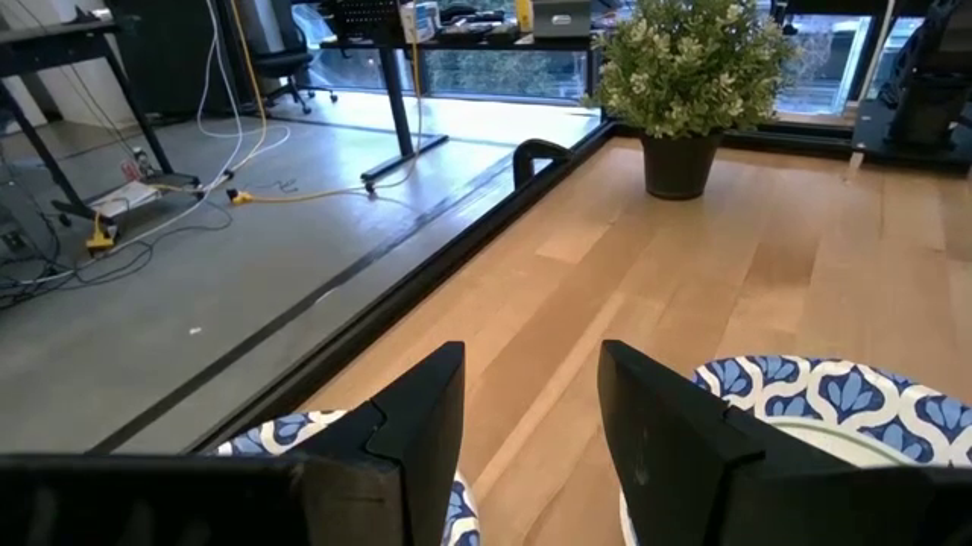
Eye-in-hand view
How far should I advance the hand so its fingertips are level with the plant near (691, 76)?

15.6 in

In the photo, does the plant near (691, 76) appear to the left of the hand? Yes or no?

No

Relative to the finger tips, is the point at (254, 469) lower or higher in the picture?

Lower

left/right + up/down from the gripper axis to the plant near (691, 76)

6.9 in right; 3.0 in up

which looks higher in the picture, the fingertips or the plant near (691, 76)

The plant near (691, 76)

